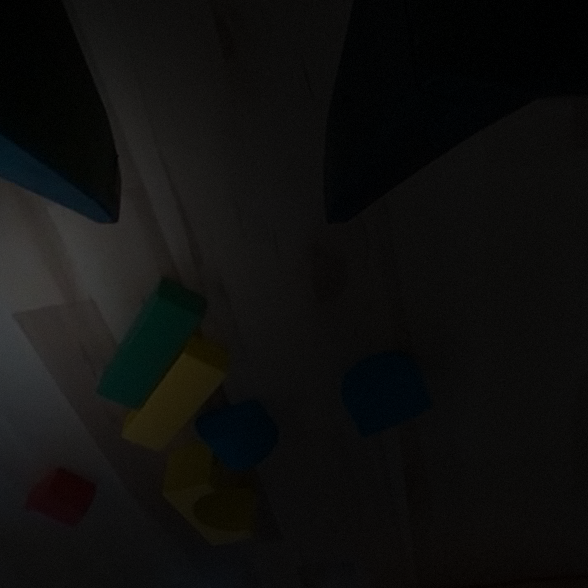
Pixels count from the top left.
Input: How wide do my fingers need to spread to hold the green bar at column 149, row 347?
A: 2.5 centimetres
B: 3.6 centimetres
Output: A
